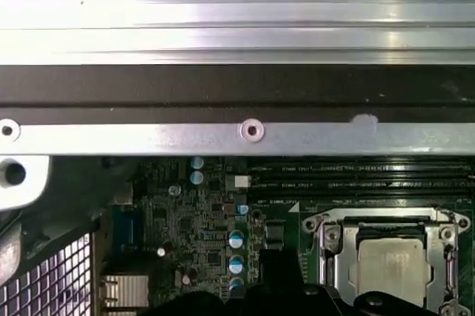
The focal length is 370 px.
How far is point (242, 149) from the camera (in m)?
0.075
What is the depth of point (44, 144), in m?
0.074
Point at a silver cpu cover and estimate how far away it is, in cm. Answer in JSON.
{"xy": [400, 252], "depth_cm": 21.5}
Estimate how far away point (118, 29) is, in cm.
24.9
